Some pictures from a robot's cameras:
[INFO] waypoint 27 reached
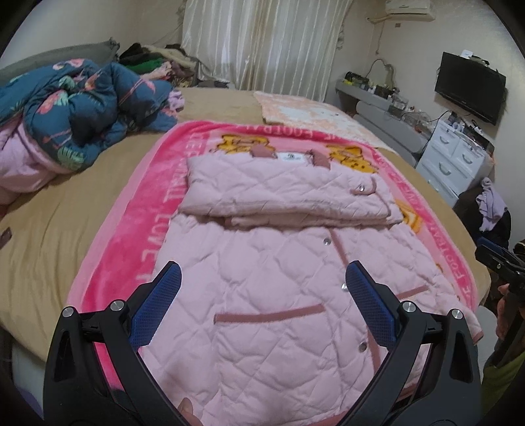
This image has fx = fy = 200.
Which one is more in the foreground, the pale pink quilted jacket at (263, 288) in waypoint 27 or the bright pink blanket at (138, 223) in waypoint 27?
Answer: The pale pink quilted jacket
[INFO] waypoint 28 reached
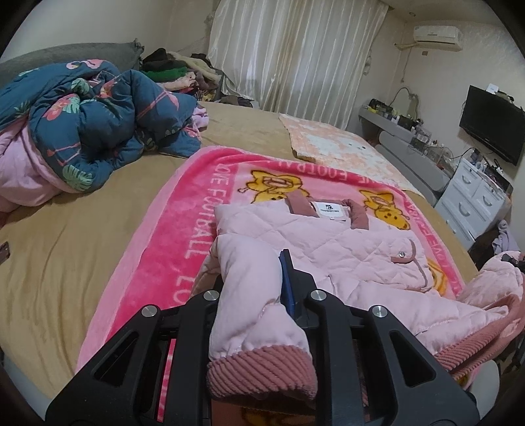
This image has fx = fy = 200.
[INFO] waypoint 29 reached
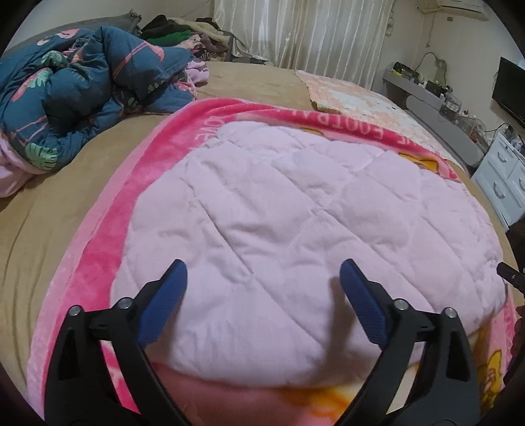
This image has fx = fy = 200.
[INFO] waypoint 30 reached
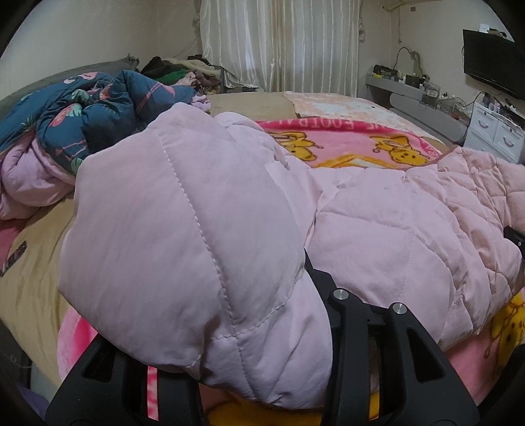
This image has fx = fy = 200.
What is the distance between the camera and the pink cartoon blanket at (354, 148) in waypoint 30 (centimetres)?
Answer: About 52.5 centimetres
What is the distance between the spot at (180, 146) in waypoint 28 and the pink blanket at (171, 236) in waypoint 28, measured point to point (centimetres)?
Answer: About 41.5 centimetres
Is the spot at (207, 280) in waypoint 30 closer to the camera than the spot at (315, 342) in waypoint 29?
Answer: Yes
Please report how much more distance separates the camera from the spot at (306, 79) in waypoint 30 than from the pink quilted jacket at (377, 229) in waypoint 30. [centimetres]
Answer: About 209.7 centimetres
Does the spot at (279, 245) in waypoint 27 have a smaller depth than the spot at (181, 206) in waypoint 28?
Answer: Yes
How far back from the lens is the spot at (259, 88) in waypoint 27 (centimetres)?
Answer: About 240.7 centimetres
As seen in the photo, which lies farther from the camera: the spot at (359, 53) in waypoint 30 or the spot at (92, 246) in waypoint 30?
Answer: The spot at (359, 53) in waypoint 30
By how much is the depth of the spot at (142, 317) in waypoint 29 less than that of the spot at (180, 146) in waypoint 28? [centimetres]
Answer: 60.8 centimetres
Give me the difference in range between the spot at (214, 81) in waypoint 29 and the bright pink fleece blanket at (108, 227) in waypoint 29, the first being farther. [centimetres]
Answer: About 53.8 centimetres
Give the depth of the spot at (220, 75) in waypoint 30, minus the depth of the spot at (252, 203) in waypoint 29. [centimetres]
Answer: 190.8 centimetres
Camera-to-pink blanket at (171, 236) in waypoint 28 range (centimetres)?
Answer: About 38.4 centimetres
